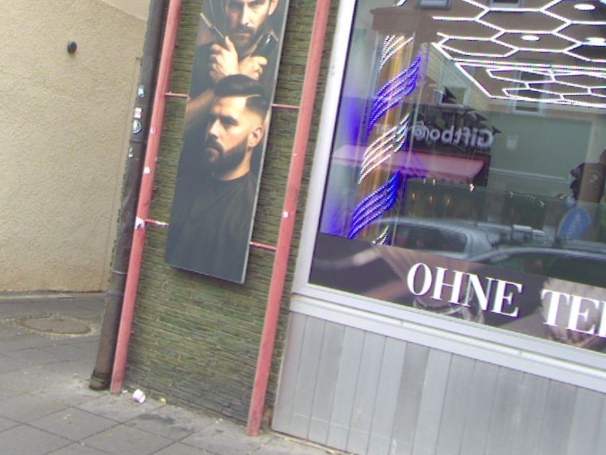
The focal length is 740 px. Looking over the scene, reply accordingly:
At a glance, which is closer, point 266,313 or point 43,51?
point 266,313

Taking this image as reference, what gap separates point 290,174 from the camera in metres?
4.47

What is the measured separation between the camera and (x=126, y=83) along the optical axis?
371 inches

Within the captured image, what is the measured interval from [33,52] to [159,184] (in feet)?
13.0

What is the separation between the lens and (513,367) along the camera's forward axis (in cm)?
400

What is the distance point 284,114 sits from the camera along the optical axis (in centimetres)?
453

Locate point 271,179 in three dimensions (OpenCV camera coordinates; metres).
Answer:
(-0.20, -0.28, 4.55)

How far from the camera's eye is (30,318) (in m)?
6.99

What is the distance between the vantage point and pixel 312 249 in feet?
14.6

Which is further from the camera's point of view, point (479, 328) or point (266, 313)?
point (266, 313)

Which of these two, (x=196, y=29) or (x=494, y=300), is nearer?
(x=494, y=300)

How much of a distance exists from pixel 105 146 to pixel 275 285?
18.2ft

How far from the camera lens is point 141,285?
490 centimetres

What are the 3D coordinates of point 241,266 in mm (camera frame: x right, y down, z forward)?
(-382, 226, 4496)

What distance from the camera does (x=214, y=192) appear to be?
15.0 ft

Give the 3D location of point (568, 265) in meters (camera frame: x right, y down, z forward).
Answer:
(1.40, 0.20, 4.17)

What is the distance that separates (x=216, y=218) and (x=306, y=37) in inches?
46.8

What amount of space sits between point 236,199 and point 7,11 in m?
4.50

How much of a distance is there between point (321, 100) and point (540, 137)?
912 centimetres

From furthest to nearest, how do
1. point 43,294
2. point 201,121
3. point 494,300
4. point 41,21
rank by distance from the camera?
point 43,294 > point 41,21 > point 201,121 > point 494,300

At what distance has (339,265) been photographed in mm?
4383

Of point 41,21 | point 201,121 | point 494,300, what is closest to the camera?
point 494,300

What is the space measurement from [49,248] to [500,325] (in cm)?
617
